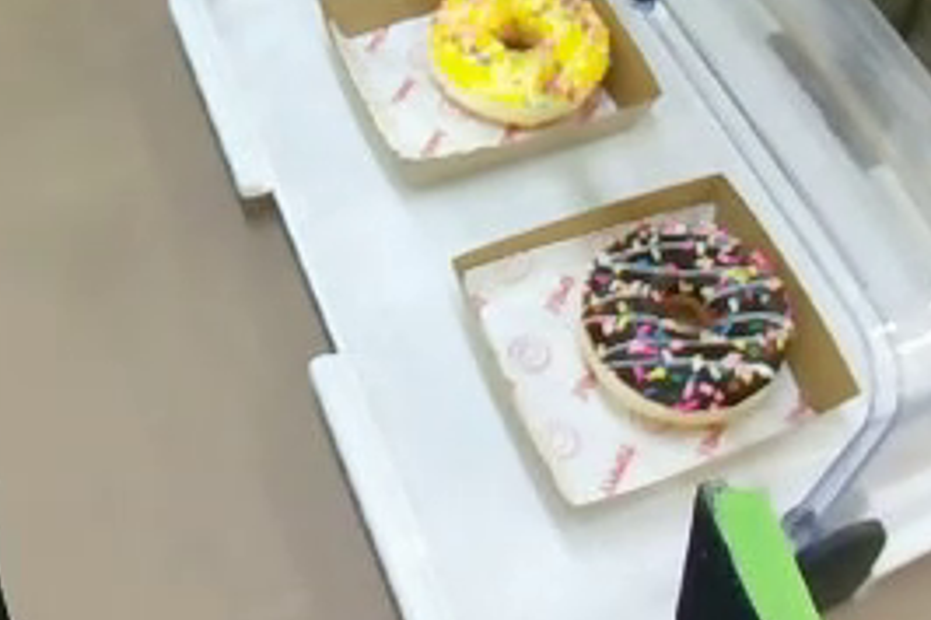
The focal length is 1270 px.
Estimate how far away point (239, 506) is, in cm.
53.3
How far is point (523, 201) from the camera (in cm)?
60.7
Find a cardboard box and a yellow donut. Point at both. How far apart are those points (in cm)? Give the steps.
Cardboard box: pixel (432, 138), depth ≈ 63.3 cm
Yellow donut: pixel (516, 47), depth ≈ 65.5 cm
Offset in the image plane ≈ 6.7 cm
Depth offset = 65.5 − 63.3 = 2.2 cm
Total distance = √(offset in the image plane² + depth offset²) = √(6.7² + 2.2²) = 7.1 cm
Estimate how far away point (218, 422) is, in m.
0.560
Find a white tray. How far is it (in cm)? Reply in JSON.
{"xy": [540, 607], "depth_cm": 48.3}
